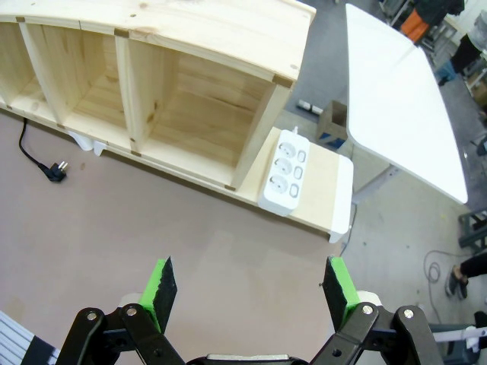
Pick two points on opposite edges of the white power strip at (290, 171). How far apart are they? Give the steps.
Real span ≈ 6.9 cm
Opposite edges: (270, 165), (303, 176)
Span in pixels = √((303 − 270)² + (176 − 165)²) = 35 px
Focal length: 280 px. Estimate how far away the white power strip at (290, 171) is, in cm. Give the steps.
Depth = focal length × real span / span in pixels = 280 × 6.9 / 35 = 55.2 cm
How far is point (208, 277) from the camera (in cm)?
49.0
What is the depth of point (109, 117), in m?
0.498
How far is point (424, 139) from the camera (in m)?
0.884
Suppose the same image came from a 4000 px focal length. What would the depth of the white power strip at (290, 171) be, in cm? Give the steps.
Depth = focal length × real span / span in pixels = 4000 × 6.9 / 35 = 788.6 cm
